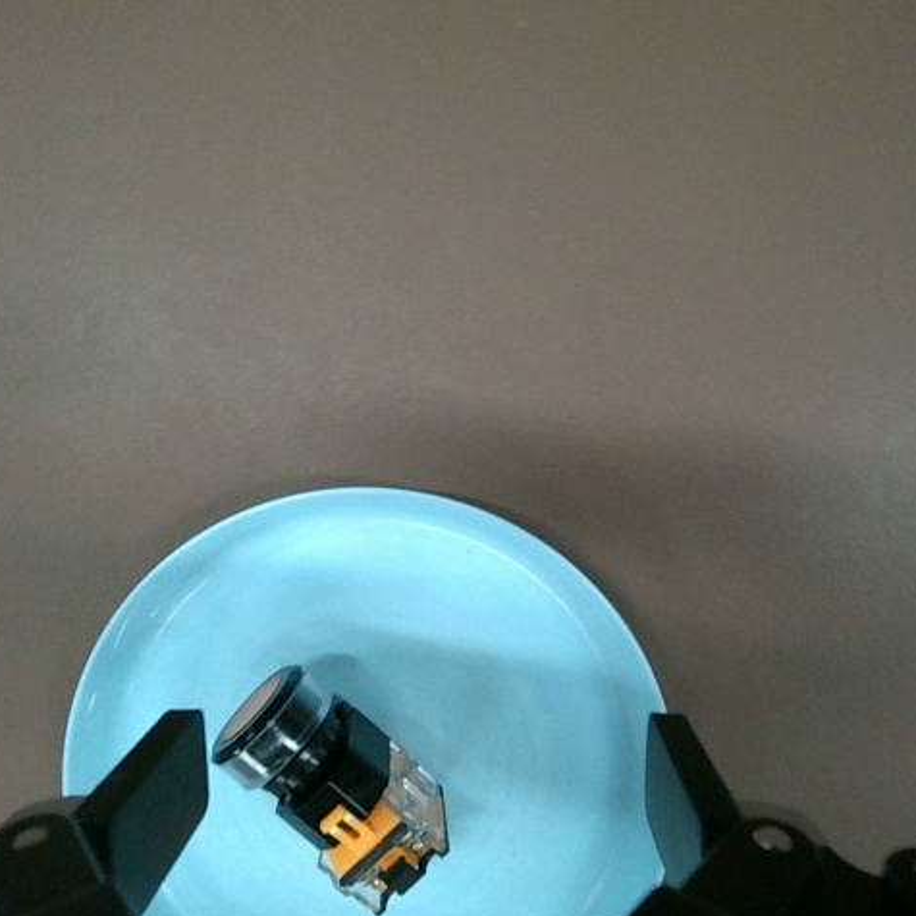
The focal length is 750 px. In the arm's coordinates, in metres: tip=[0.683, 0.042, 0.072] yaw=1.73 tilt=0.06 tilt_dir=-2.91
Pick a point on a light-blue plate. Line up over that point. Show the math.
Light-blue plate: pixel (467, 618)
Where the gripper would land: (441, 661)
Gap right in the image ≈ 0.008 m
Gap up in the image ≈ 0.015 m
Image right, in the arm's axes = (cos(yaw), sin(yaw)) = (cos(1.73), sin(1.73)) = (-0.159, 0.987)
Image up, in the arm's axes = (-sin(yaw), cos(yaw)) = (-0.987, -0.159)
Move = gap right × image right + gap up × image up = 0.008 × (-0.159, 0.987) + 0.015 × (-0.987, -0.159) = (-0.016, 0.006) m
New position = tip + move = (0.683, 0.042) + (-0.016, 0.006) = (0.667, 0.048) m
Length of the move = √((-0.016)² + 0.006²) = 0.017 m
Lined up before moving (within 0.02 m)? 0.017 < 0.02, so yes
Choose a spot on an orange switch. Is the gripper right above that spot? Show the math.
Orange switch: pixel (330, 787)
Where the gripper would land: (441, 661)
Gap right in the image ≈ -0.029 m
Gap up in the image ≈ -0.026 m
Image right, in the arm's axes = (cos(yaw), sin(yaw)) = (cos(1.73), sin(1.73)) = (-0.159, 0.987)
Image up, in the arm's axes = (-sin(yaw), cos(yaw)) = (-0.987, -0.159)
Move = gap right × image right + gap up × image up = -0.029 × (-0.159, 0.987) + (-0.026) × (-0.987, -0.159) = (0.030, -0.024) m
New position = tip + move = (0.683, 0.042) + (0.030, -0.024) = (0.713, 0.018) m
Length of the move = √(0.030² + (-0.024)²) = 0.038 m
Lined up (within 0.02 m)? 0.038 ≥ 0.02, so no
